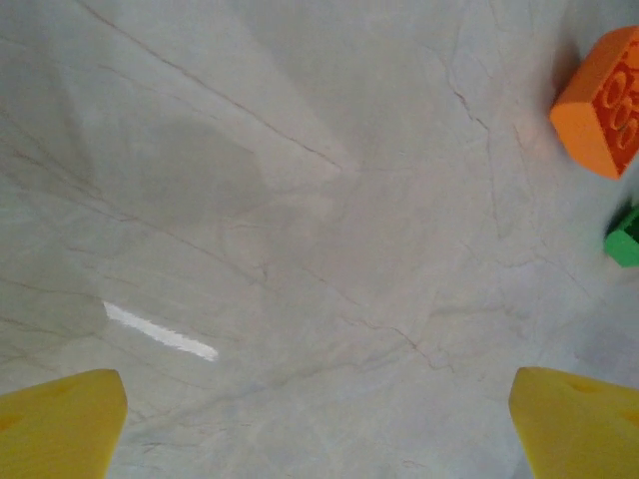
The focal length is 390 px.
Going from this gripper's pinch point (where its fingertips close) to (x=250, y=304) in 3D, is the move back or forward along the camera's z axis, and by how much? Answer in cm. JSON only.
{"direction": "forward", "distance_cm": 3.3}

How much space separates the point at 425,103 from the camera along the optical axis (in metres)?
0.13

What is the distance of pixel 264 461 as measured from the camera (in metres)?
0.16

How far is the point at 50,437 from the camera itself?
0.225 feet

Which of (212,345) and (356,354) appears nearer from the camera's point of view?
(212,345)

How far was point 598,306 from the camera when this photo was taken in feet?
1.04

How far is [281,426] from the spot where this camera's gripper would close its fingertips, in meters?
0.08

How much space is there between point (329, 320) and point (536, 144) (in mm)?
123

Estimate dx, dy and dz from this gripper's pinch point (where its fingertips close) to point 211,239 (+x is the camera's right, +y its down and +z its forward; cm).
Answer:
(-2.9, -3.5, 1.6)

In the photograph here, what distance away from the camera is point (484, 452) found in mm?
312

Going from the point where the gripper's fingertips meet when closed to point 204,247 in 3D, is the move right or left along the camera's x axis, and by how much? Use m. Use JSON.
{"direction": "left", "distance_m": 0.031}

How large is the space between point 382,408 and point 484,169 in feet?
0.41

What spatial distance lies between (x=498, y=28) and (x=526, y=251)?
0.12 metres

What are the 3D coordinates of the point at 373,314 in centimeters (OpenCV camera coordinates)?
(2.5, 3.1, 16.2)

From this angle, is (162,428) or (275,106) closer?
(275,106)

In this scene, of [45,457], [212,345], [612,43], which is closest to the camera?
[45,457]

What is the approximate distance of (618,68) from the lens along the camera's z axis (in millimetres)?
150

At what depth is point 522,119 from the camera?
0.16 metres

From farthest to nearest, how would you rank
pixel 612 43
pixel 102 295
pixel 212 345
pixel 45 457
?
pixel 612 43
pixel 212 345
pixel 102 295
pixel 45 457

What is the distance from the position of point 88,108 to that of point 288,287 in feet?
0.25

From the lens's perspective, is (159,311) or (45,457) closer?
(45,457)

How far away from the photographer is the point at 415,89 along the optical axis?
12.6 cm

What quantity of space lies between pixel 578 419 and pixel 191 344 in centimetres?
9.9

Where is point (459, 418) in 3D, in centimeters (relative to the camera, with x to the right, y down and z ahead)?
(9.6, 11.7, 25.5)

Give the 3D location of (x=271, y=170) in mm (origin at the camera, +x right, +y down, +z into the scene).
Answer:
(-12, -20, 110)

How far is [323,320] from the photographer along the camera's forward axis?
147 mm

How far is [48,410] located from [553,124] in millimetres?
197
